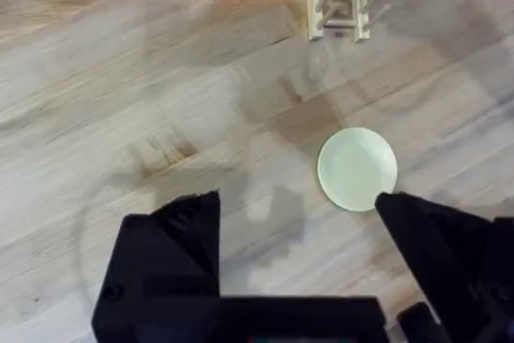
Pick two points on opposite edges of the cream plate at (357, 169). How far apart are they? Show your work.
Actual size ≈ 11.5 cm
Edges: (327, 197), (385, 140)
Size in the image = sqrt((385 - 327)^2 + (197 - 140)^2) = 81 px
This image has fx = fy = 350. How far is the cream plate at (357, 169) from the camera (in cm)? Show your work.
Depth = focal length * actual size / size in the image = 350 * 11.5 / 81 = 49.7 cm
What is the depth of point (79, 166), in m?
0.433
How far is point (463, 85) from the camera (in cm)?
51.3
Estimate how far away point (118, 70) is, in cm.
44.8
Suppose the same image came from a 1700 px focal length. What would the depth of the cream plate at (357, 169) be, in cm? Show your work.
Depth = focal length * actual size / size in the image = 1700 * 11.5 / 81 = 241.4 cm
